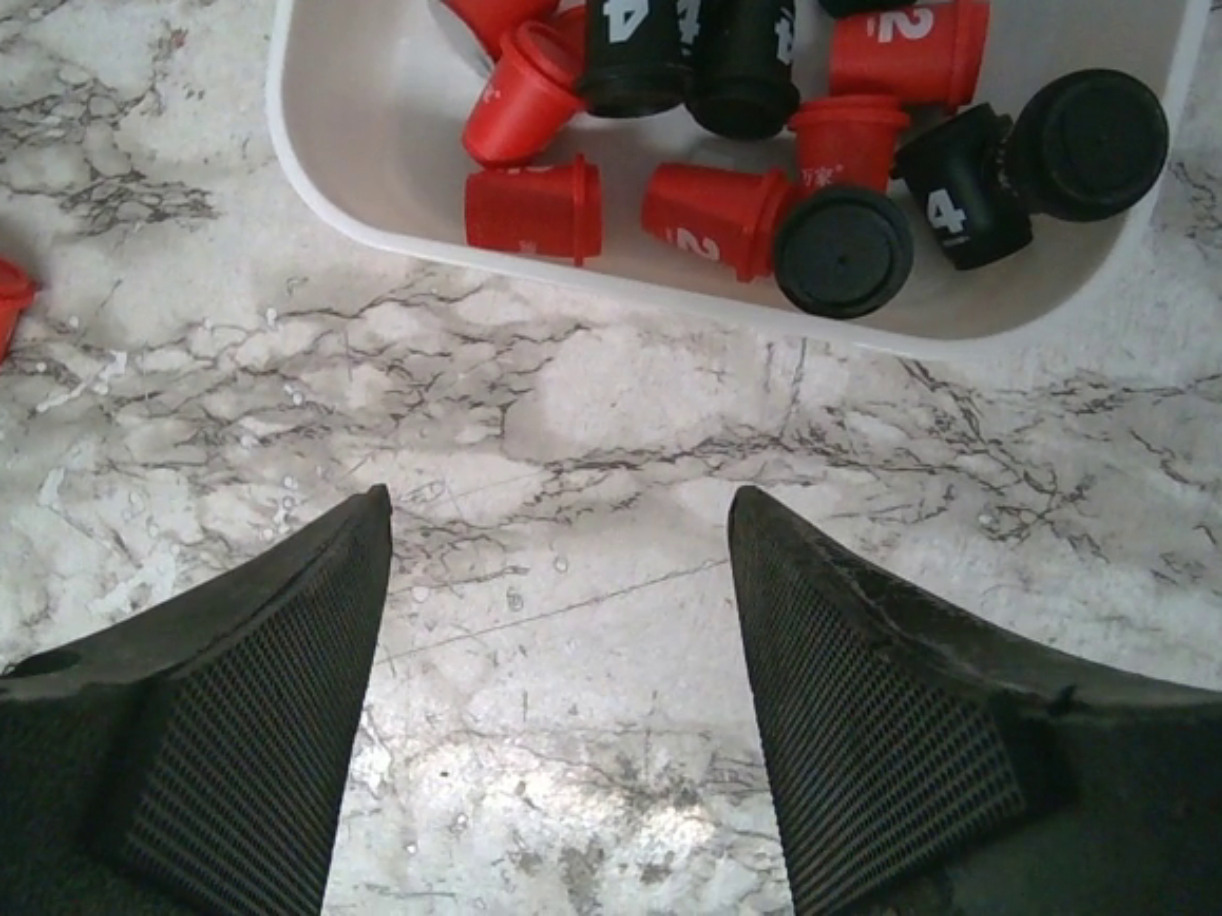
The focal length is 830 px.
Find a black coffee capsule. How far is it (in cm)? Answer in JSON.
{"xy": [743, 98], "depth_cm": 24.9}
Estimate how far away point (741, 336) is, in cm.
28.8
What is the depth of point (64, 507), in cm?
33.3
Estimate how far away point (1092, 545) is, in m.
0.272
